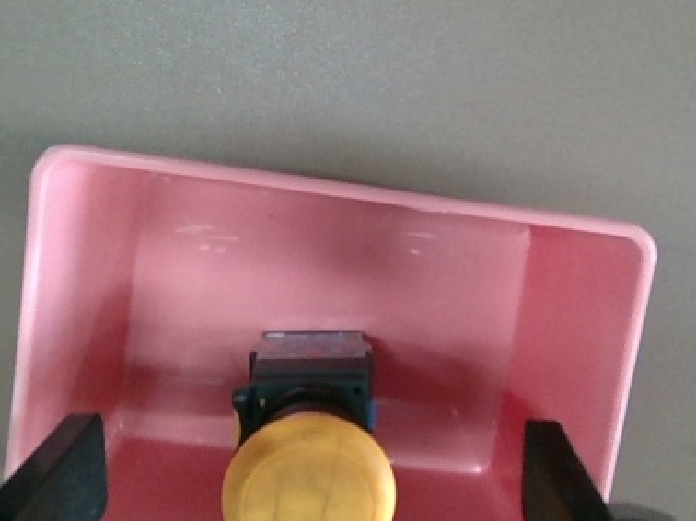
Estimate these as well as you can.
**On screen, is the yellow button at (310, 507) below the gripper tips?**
yes

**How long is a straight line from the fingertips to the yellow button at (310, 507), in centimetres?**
1.5 centimetres

